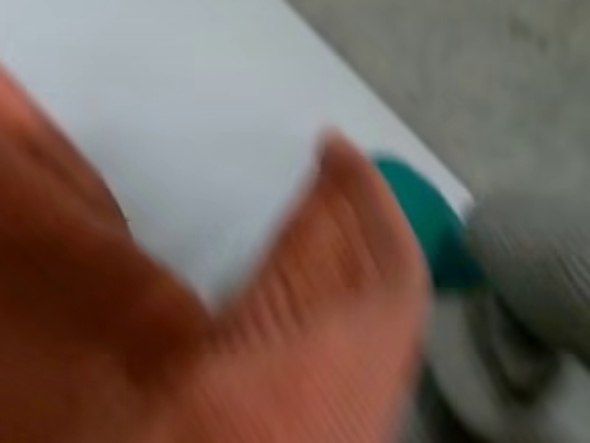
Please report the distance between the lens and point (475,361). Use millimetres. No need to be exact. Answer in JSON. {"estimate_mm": 270}
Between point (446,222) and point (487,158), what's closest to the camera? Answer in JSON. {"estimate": "point (446,222)"}
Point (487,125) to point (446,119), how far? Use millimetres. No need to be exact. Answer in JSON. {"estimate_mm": 30}
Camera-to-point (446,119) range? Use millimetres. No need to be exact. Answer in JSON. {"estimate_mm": 633}
